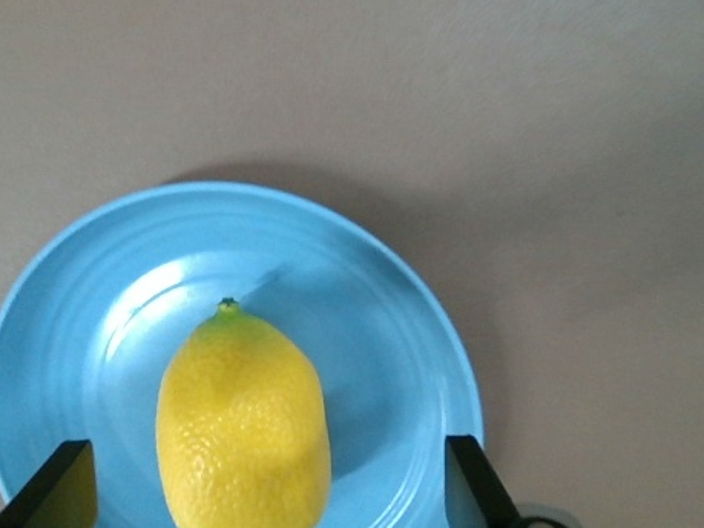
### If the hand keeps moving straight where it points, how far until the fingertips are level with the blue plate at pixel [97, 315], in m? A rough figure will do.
0.08 metres

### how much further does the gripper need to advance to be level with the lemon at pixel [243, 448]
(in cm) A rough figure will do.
2 centimetres

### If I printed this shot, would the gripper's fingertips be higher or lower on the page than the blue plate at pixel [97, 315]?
lower

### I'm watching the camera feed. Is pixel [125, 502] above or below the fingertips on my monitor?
below

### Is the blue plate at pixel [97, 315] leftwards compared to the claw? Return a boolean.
true

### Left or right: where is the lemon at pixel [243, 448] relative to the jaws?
left

